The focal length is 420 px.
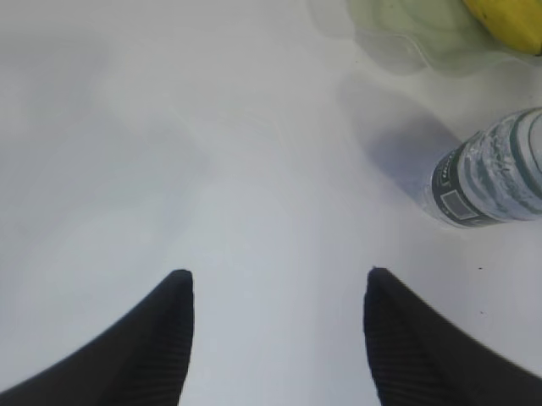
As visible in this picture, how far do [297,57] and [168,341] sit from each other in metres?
0.306

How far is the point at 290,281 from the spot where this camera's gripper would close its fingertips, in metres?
0.216

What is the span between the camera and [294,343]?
12.77 inches

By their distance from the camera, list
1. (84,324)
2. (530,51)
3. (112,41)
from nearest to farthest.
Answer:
(530,51) < (84,324) < (112,41)

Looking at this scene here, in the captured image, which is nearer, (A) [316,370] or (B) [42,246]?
(A) [316,370]

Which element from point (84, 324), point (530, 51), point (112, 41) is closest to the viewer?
point (530, 51)

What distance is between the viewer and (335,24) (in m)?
0.362

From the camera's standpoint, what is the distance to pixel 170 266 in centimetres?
34.1

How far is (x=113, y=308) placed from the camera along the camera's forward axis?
1.112 ft

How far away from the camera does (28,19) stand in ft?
1.255

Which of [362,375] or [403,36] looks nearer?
[362,375]

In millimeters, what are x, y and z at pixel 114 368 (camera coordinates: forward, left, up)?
(72, 27, -31)

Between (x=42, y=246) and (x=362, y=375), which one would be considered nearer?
(x=362, y=375)

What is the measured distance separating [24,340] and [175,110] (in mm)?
225

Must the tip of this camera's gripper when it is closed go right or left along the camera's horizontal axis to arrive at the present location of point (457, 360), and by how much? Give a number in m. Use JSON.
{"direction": "right", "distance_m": 0.031}

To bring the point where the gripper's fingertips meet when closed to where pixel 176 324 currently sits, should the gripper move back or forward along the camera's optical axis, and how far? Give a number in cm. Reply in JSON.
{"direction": "back", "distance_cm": 1.9}

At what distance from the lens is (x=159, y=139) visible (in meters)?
0.357

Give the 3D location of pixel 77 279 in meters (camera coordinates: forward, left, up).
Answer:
(0.344, 0.158, -0.074)

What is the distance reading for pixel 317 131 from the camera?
1.145ft

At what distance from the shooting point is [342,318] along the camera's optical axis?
32.5 cm

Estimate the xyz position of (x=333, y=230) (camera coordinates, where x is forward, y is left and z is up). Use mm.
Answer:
(335, -50, -33)

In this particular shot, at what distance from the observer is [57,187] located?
0.357 metres

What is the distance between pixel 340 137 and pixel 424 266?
0.122m

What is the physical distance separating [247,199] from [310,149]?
0.219ft

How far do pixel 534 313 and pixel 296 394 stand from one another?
18.9 cm

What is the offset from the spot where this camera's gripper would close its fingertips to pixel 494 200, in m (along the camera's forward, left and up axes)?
(0.110, -0.121, 0.026)
